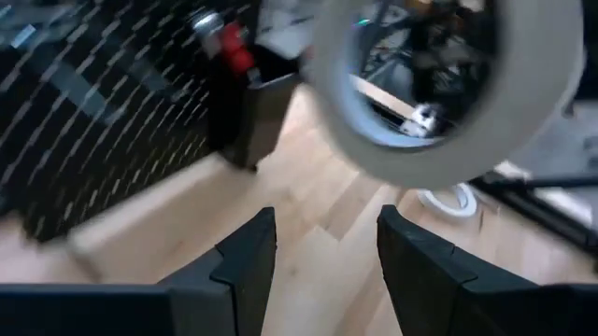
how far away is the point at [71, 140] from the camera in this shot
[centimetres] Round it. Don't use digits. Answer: twenty-seven centimetres
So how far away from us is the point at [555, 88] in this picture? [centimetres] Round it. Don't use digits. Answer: ten centimetres
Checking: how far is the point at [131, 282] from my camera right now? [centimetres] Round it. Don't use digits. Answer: thirty-three centimetres
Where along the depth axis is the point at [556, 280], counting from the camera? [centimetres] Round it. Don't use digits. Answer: fifty centimetres
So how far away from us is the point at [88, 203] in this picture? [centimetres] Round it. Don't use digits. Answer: thirty-four centimetres
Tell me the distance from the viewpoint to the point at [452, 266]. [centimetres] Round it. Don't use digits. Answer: six centimetres
